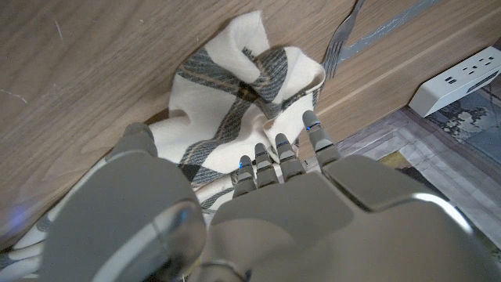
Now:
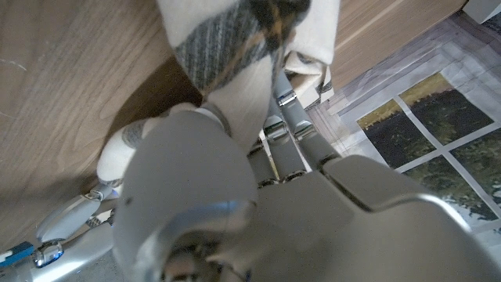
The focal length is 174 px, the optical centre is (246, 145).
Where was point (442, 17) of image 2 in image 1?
[394, 108]
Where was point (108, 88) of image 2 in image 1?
[97, 126]
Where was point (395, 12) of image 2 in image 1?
[354, 100]
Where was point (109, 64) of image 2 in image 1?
[103, 108]
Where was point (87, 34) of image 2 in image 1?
[91, 83]
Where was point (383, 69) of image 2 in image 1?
[352, 142]
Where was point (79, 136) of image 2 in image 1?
[53, 167]
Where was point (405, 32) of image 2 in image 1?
[366, 115]
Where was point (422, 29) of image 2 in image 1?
[380, 115]
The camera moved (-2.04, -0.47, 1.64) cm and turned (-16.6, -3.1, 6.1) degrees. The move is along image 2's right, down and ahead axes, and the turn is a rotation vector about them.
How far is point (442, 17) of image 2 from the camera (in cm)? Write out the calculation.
Same point in image 1: (394, 108)
Lens distortion: small, but non-square pixels can throw off triangulation
Depth by eye ≈ 34.3 cm
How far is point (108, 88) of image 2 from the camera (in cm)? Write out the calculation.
Same point in image 1: (97, 126)
Lens distortion: small
Corrected for the turn = (97, 126) rotated by (16.6, 3.1, -6.1) degrees = (100, 90)
Shift in x = 100 - 108 = -8 px, too small to triangulate
Depth by eye ≈ 16.7 cm
